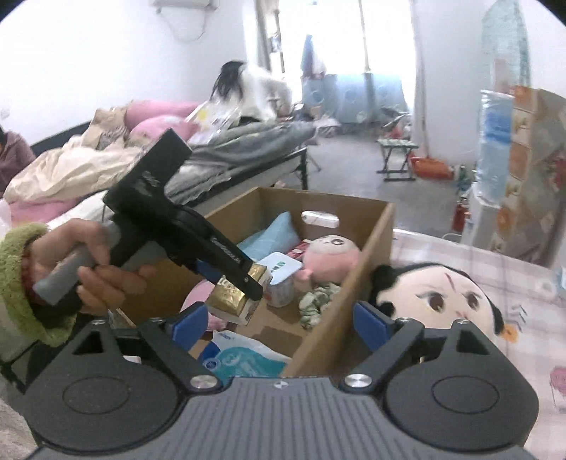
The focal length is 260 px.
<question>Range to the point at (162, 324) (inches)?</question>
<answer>3.7 inches</answer>
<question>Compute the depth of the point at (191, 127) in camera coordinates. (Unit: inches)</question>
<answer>42.8 inches</answer>
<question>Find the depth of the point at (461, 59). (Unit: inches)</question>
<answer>57.7 inches</answer>
